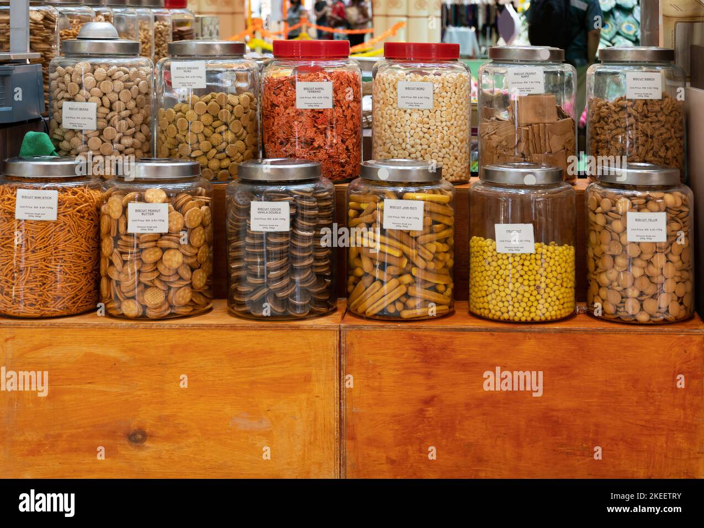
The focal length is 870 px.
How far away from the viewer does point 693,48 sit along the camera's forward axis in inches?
79.0

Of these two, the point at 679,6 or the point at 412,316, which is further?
the point at 679,6

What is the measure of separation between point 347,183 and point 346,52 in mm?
279

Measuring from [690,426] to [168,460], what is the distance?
39.1 inches

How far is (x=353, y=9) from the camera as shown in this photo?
4.21 m

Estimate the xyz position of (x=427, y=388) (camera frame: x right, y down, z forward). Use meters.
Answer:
(0.14, 0.24, 1.66)

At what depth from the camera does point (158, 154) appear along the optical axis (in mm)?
1867

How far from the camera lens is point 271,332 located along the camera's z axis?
1664mm

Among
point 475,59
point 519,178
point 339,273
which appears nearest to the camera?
point 519,178

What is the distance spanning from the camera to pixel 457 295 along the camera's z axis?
1925 mm

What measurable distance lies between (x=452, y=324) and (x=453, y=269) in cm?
15

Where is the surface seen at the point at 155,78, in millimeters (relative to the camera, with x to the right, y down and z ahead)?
(-463, -438, 2056)

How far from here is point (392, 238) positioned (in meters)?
1.65

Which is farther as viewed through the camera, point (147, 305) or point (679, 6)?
point (679, 6)

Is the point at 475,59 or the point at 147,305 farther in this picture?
the point at 475,59

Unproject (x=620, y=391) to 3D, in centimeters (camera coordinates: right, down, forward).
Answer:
(51, 24, 164)

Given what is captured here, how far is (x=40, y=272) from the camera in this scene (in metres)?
1.68

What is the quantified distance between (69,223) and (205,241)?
261 millimetres

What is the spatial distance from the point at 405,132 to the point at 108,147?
0.62 meters

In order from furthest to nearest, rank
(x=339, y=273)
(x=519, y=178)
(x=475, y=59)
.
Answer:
(x=475, y=59) > (x=339, y=273) > (x=519, y=178)

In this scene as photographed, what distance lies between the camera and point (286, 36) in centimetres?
419

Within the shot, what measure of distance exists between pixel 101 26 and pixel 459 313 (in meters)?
0.97

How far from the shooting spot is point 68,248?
5.52 feet
